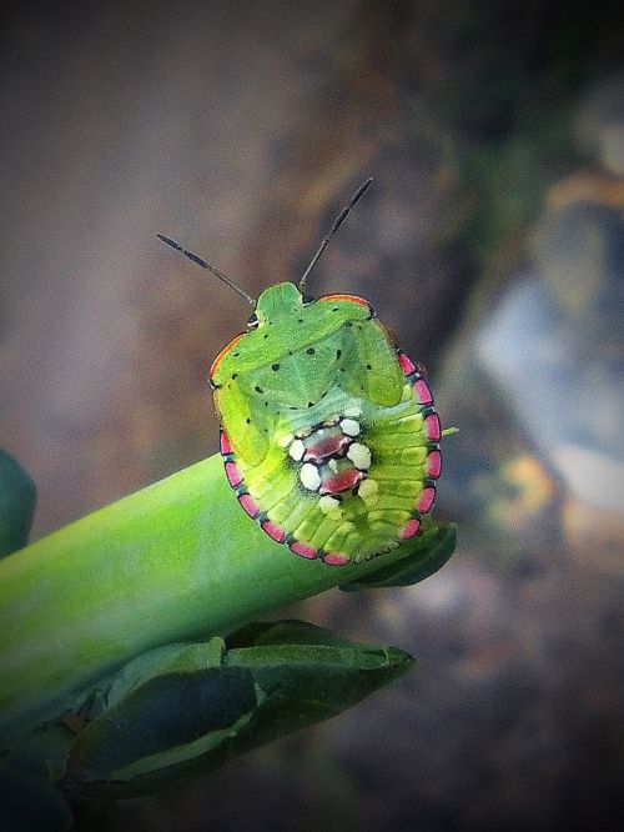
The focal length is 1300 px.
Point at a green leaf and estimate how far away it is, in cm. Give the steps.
Position in the image: (225, 706)
Endpoints: (68, 771), (397, 648)
Size in the image = √((397 - 68)² + (771 - 648)²) = 351 px
Real size ≈ 1.4 cm
Distance = focal length · real size / size in the image = 1300 · 1.4 / 351 = 5.2 cm
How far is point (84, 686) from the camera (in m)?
0.055
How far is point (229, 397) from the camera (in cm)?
5.6
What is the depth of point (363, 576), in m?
0.055
